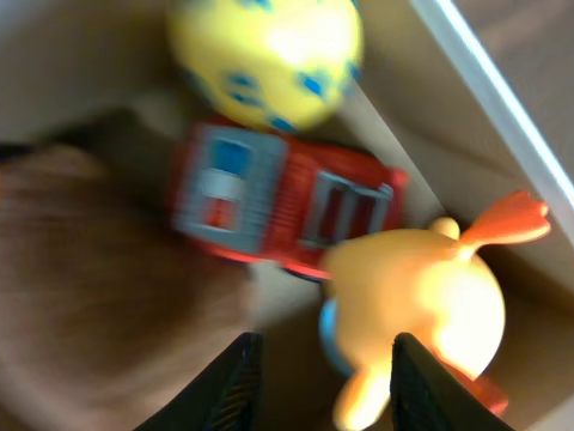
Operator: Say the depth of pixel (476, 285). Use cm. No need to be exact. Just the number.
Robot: 11
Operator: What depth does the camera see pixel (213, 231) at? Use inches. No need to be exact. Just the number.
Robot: 5
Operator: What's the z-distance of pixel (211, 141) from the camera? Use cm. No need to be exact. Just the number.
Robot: 13
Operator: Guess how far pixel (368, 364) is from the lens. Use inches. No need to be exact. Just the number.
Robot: 5
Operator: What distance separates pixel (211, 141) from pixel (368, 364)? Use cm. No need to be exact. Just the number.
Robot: 9
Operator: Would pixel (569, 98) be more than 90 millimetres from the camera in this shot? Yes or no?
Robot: Yes.
